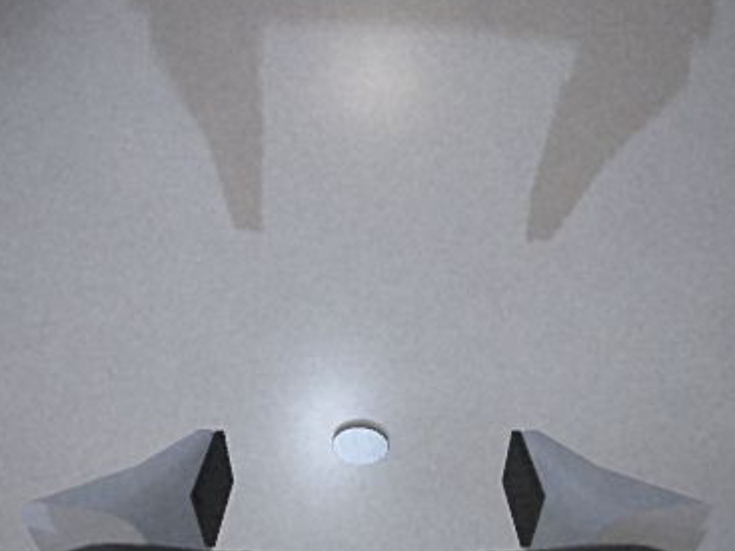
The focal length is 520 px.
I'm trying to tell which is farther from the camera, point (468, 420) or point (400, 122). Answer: Point (468, 420)
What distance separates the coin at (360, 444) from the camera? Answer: About 16.9cm
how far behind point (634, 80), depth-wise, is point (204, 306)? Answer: About 3.5cm
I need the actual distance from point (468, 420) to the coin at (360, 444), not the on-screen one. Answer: About 3.7cm
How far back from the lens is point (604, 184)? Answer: About 12.3cm
